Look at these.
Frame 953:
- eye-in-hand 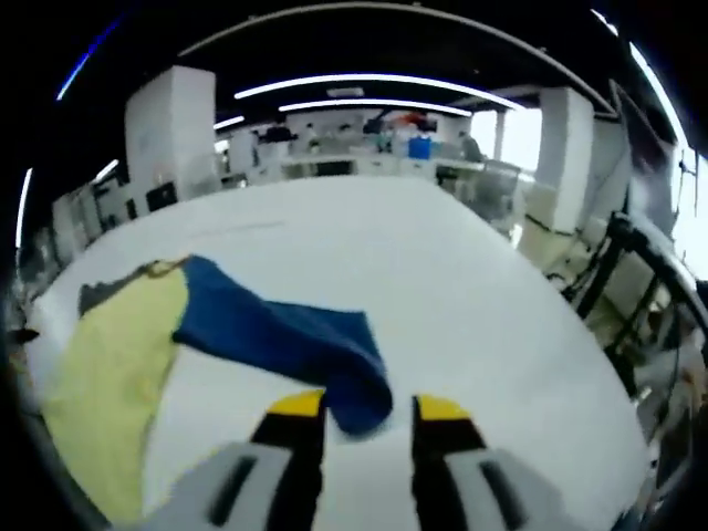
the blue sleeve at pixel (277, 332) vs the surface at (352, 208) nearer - the blue sleeve at pixel (277, 332)
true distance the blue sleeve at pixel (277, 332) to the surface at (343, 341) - 0.06m
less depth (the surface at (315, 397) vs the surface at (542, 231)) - the surface at (315, 397)
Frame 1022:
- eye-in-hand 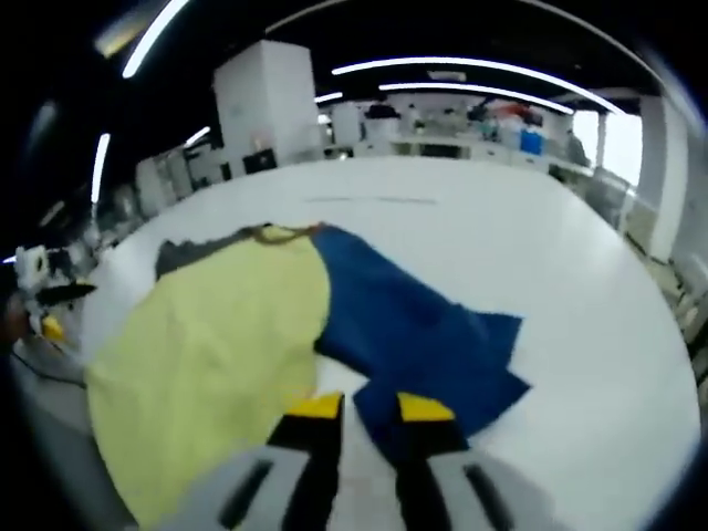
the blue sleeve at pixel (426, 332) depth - 0.15m
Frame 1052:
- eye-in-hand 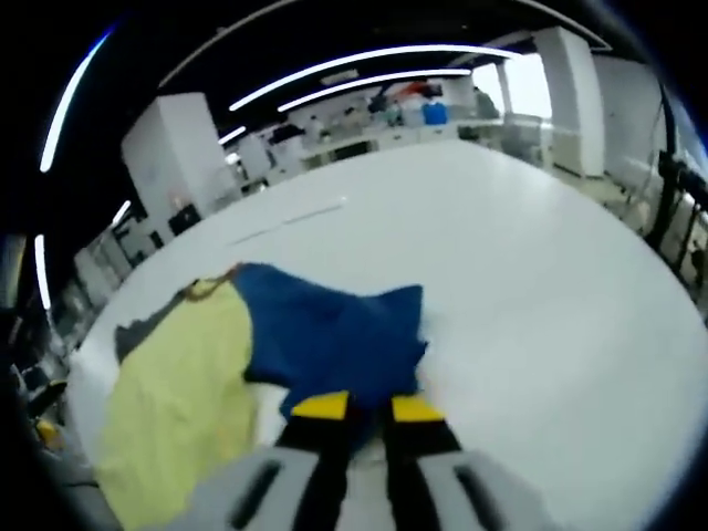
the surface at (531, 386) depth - 0.10m
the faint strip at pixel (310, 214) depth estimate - 0.39m
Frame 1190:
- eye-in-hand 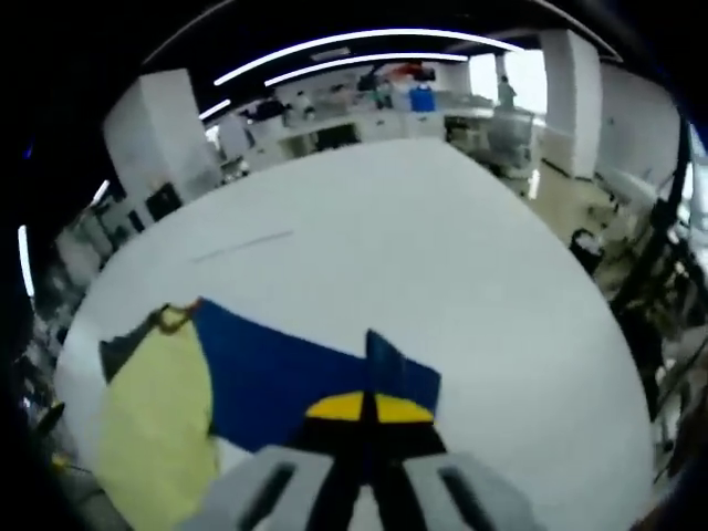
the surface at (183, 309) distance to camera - 0.30m
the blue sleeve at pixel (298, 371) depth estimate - 0.21m
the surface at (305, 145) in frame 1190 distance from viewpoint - 2.41m
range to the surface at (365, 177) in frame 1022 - 0.53m
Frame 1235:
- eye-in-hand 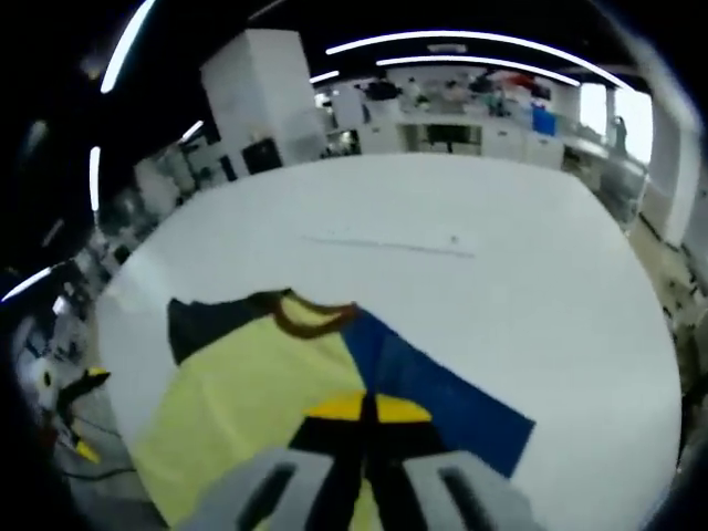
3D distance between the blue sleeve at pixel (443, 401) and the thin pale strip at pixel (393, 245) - 0.25m
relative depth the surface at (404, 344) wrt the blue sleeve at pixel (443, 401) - 0.05m
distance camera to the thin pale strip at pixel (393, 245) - 0.37m
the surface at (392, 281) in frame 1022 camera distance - 0.21m
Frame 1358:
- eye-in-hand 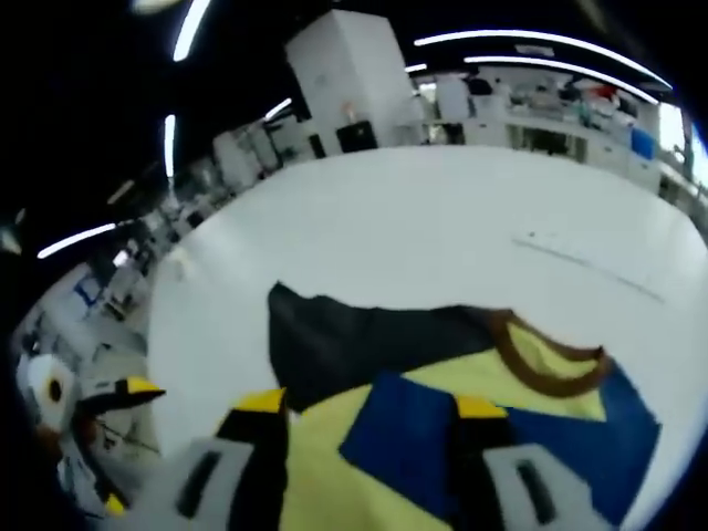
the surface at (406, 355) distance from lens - 0.21m
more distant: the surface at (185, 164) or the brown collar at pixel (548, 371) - the surface at (185, 164)
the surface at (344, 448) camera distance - 0.16m
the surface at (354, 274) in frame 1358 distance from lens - 0.33m
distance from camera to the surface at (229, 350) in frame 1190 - 0.24m
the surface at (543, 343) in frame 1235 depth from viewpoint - 0.20m
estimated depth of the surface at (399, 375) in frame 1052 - 0.11m
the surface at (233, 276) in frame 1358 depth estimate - 0.46m
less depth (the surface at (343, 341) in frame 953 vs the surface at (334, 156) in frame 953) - the surface at (343, 341) in frame 953
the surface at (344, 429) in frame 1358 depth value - 0.17m
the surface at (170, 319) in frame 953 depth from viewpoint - 0.21m
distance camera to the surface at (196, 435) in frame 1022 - 0.11m
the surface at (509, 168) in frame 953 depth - 1.84m
